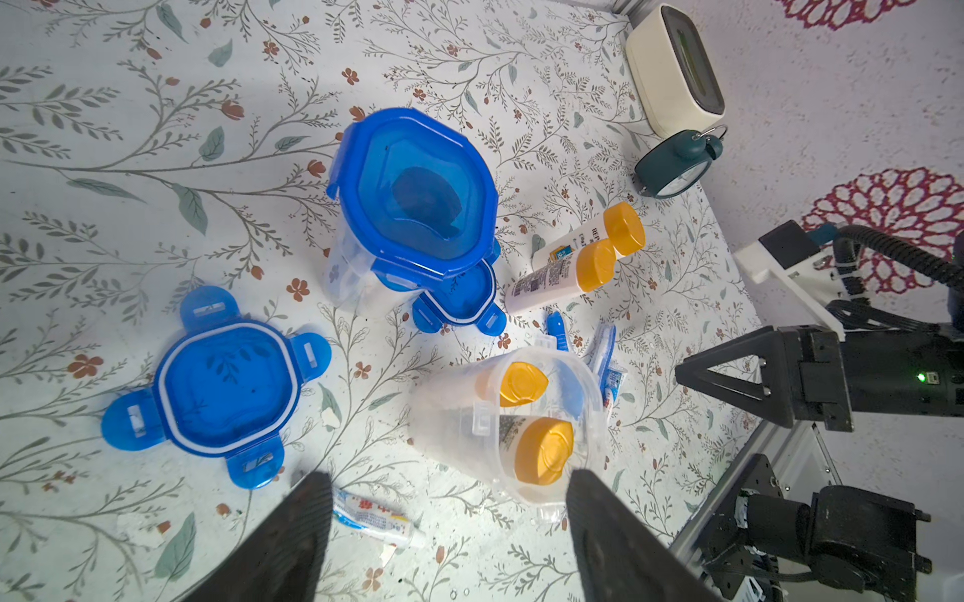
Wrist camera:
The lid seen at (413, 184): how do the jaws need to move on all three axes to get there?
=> left 2.4 centimeters, then up 5.8 centimeters, then forward 12.2 centimeters
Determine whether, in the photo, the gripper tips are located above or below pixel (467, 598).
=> above
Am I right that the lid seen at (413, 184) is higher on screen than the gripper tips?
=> yes
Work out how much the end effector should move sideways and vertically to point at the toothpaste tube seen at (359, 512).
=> left 7.0 centimeters, then down 14.7 centimeters
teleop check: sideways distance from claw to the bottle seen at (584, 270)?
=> right 9.8 centimeters
